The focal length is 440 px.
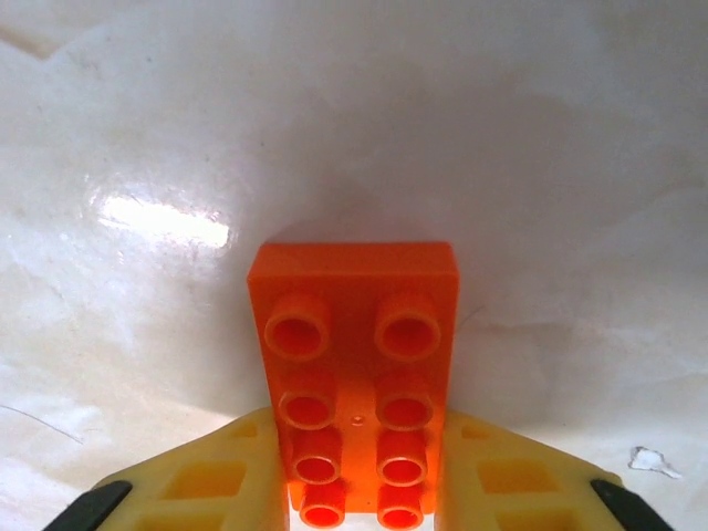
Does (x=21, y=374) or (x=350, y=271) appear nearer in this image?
(x=350, y=271)

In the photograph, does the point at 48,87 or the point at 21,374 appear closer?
the point at 48,87

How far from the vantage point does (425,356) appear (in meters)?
0.065

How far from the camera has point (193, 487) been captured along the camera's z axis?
7.0 cm

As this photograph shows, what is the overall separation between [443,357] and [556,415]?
0.038 metres

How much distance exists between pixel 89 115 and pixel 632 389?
10.7 centimetres

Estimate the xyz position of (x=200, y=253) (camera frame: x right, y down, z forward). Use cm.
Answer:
(-2.6, -0.3, 7.4)

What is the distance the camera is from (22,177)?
0.068 m

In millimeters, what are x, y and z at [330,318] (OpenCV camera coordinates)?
(-4, 7, 67)

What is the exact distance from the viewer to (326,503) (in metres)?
0.090

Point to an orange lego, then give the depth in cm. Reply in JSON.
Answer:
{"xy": [354, 332], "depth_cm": 6.9}

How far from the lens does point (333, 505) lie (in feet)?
0.295

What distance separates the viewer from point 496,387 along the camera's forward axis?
0.286 feet

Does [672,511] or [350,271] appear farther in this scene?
[672,511]

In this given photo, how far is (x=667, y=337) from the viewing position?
7.8cm

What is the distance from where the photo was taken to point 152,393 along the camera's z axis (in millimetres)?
93

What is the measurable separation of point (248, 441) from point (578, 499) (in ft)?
0.171
